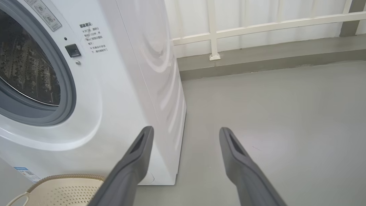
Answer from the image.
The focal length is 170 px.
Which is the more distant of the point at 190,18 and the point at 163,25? The point at 190,18
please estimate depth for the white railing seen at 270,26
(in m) 0.985 m
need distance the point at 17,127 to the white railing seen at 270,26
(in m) 1.223 m
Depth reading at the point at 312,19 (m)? 0.927 m
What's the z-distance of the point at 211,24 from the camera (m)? 1.001 m
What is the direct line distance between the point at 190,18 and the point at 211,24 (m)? 0.138 m
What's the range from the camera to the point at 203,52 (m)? 1.182 m
